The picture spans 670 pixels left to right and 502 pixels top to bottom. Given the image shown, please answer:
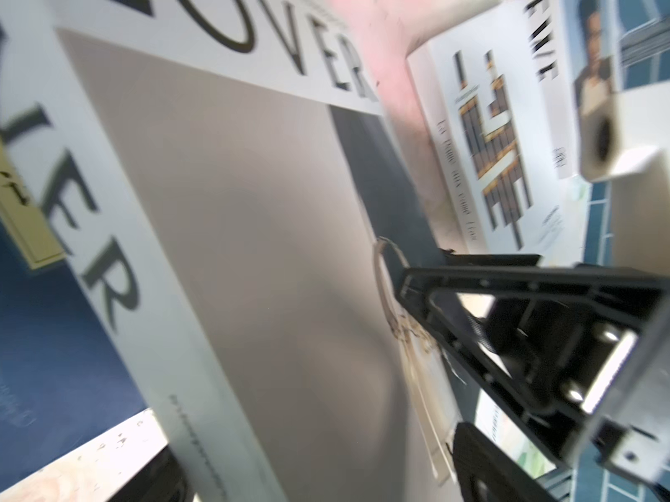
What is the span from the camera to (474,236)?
0.308 m

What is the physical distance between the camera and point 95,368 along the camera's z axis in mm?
130

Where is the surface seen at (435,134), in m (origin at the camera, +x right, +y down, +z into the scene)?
(0.096, -0.102, 0.282)

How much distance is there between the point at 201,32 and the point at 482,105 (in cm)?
28.2

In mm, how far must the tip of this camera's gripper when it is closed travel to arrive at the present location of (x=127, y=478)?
140

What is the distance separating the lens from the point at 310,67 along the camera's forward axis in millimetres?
125

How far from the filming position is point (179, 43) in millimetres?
78

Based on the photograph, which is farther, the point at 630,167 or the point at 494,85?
the point at 494,85

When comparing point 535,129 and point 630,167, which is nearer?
point 630,167

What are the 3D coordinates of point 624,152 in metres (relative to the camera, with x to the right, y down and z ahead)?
(0.107, -0.034, 0.111)

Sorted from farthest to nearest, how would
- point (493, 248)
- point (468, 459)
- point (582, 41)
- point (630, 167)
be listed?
1. point (582, 41)
2. point (493, 248)
3. point (630, 167)
4. point (468, 459)

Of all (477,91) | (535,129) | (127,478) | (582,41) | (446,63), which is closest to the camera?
(127,478)

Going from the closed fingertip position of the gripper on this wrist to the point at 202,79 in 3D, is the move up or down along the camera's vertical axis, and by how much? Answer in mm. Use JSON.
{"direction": "up", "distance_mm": 102}

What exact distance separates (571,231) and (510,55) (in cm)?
29.9

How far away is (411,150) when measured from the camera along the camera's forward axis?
271mm

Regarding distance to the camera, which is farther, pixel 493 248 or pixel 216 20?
pixel 493 248

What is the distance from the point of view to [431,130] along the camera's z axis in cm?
28.1

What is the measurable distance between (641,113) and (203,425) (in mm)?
171

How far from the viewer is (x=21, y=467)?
0.117m

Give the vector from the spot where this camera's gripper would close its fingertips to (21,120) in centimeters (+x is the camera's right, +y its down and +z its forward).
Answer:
(-6.0, -8.3, -3.3)

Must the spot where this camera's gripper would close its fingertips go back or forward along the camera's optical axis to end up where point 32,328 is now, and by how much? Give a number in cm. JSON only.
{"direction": "forward", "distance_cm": 3.1}

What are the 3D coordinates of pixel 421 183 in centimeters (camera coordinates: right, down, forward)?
(8.2, -5.9, 27.9)

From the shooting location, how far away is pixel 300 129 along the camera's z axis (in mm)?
107

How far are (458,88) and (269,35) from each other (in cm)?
21.8

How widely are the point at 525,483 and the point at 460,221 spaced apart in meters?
0.271

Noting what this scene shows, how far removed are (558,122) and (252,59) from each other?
399 millimetres

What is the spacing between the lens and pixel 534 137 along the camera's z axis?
34.6 cm
